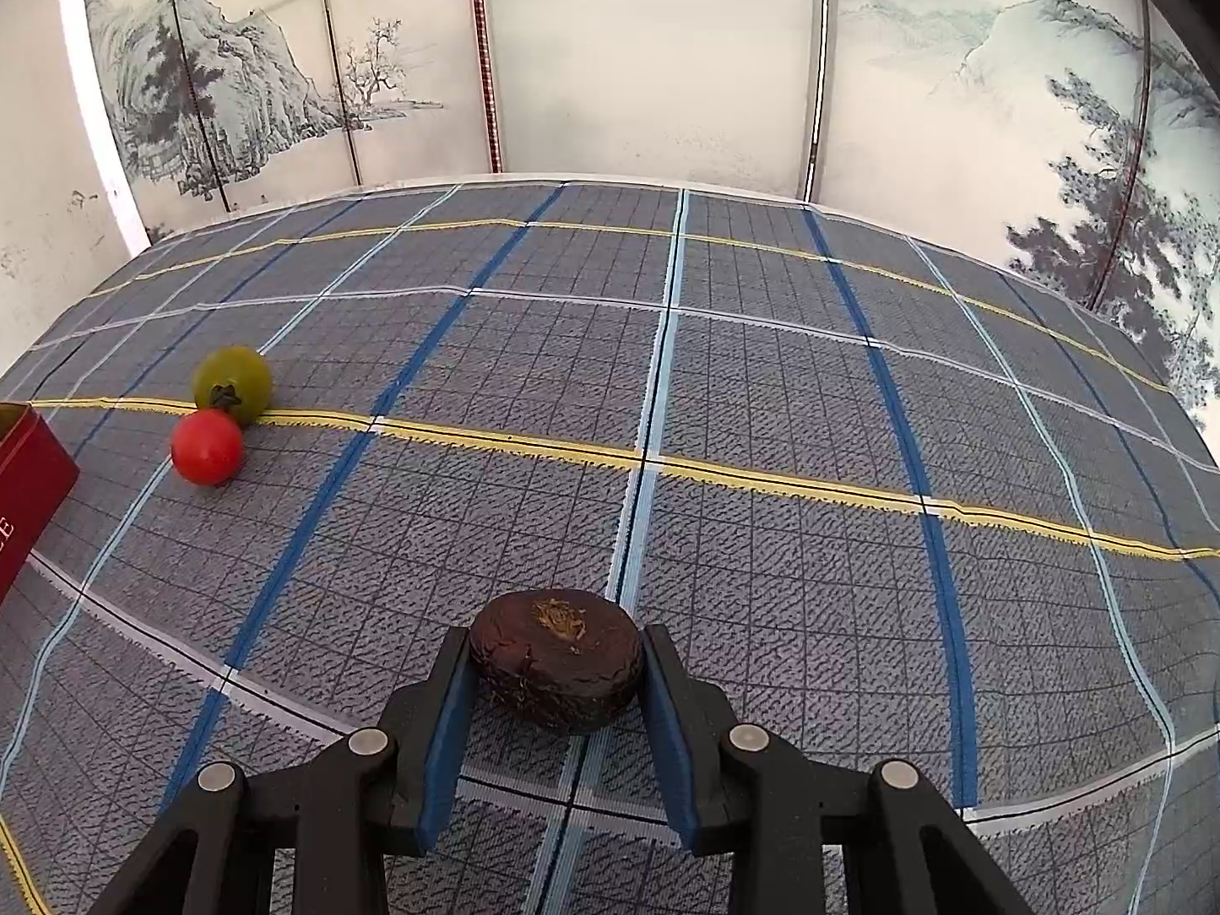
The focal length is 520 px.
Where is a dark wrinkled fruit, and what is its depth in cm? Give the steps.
Location: (561, 657)
Edge pixels: (472, 660), (642, 660)
Apparent size = 642 − 472 = 170 px
True size ≈ 3.5 cm
Depth = focal length × true size ÷ apparent size = 520 × 3.5 ÷ 170 = 10.7 cm
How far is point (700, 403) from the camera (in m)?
0.186
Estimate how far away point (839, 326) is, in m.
0.224
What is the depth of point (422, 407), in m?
0.193
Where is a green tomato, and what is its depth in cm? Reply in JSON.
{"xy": [232, 379], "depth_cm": 17.7}
